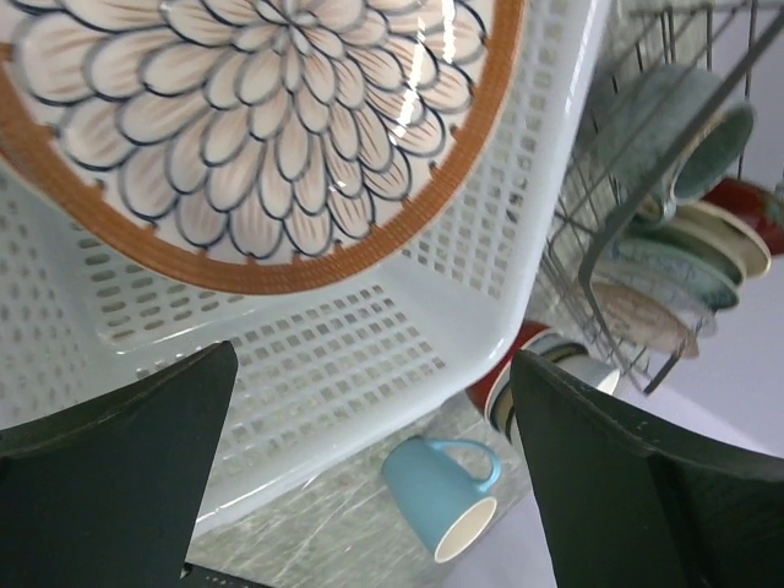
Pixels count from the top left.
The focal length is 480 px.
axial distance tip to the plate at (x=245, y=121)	9 centimeters
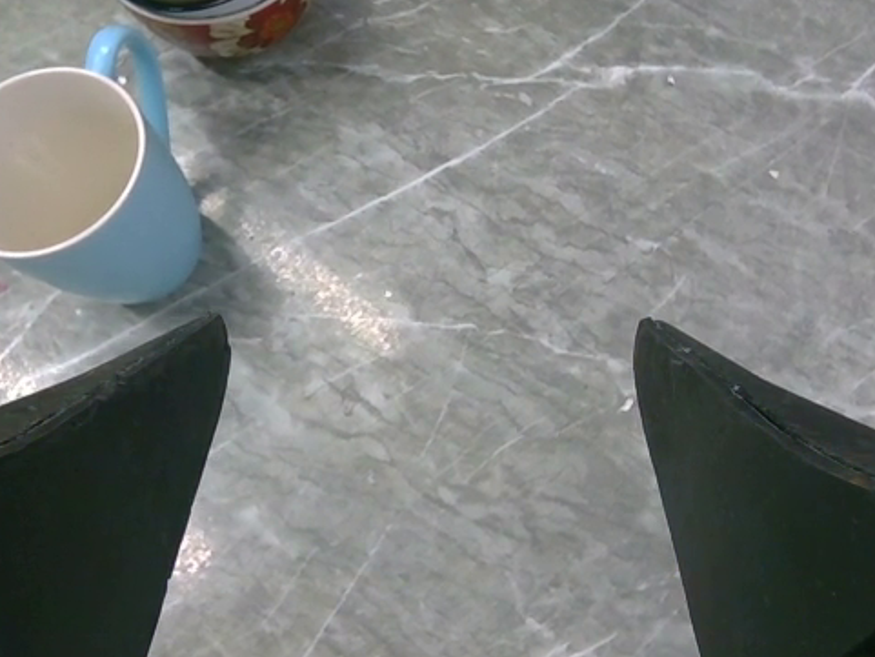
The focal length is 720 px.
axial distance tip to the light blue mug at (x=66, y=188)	15 centimeters
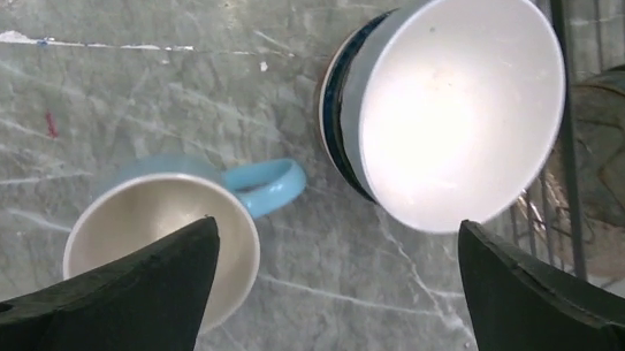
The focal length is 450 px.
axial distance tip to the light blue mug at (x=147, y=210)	8 centimeters
